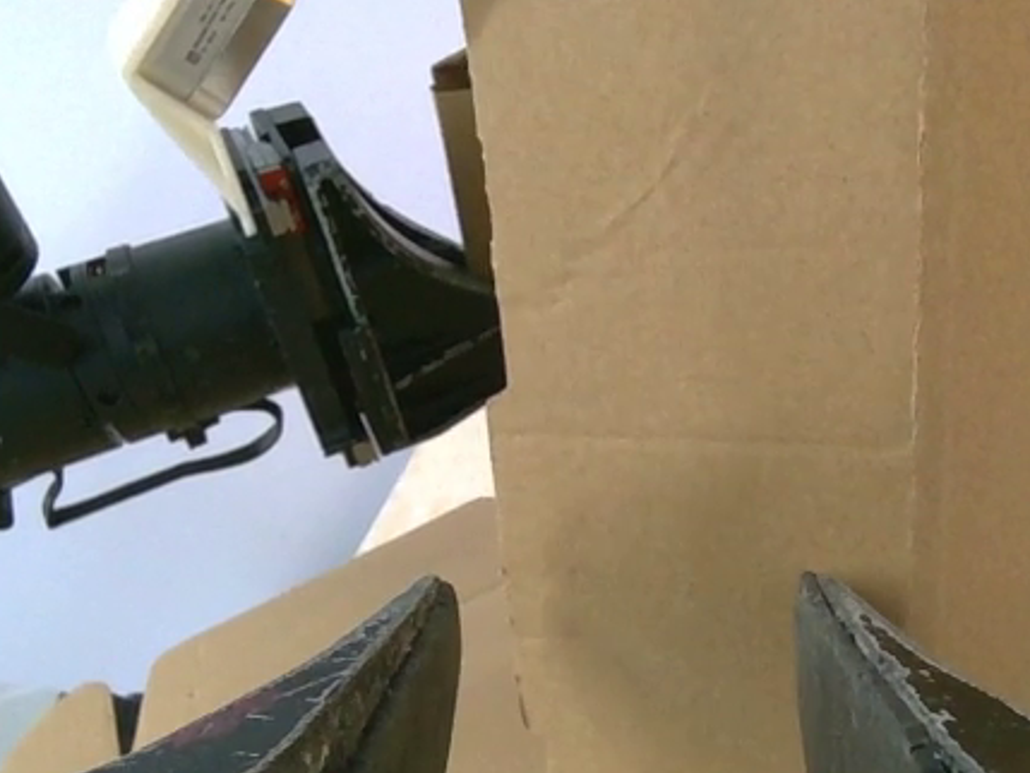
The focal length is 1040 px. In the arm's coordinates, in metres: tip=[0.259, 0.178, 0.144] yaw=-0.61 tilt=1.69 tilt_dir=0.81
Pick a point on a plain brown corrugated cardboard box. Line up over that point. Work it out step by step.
Plain brown corrugated cardboard box: at (877, 138)
Going straight down, the gripper lands at: (628, 594)
Offset right in the picture ≈ 0.066 m
Offset up in the picture ≈ 0.017 m
Picture right, in the arm's axes = (cos(yaw), sin(yaw)) = (cos(-0.61), sin(-0.61)) = (0.820, -0.573)
Picture up, in the arm's axes = (-sin(yaw), cos(yaw)) = (0.573, 0.820)
Move = offset right × picture right + offset up × picture up = 0.066 × (0.820, -0.573) + 0.017 × (0.573, 0.820) = (0.064, -0.024) m
Goal = tip + move = (0.259, 0.178) + (0.064, -0.024) = (0.323, 0.154) m
Length of the move = √(0.064² + (-0.024)²) = 0.068 m
Lined up already (within 0.02 m)? 0.068 ≥ 0.02, so no
